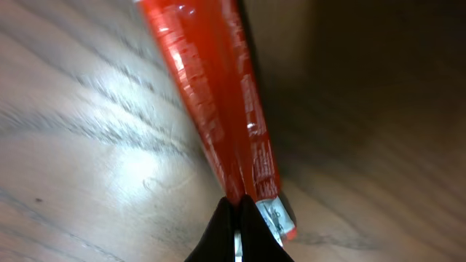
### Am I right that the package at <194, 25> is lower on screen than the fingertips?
No.

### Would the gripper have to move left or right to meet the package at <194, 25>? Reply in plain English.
Relative to the gripper, the package at <194, 25> is on the left.

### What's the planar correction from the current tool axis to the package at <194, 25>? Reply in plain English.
To line the gripper up with the package at <194, 25> in its own frame, it should move 1.1 cm to the left and 7.0 cm up.

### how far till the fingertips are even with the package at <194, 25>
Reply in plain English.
Depth-wise, along the approach, the package at <194, 25> lies in front of the fingers by 1.0 cm.

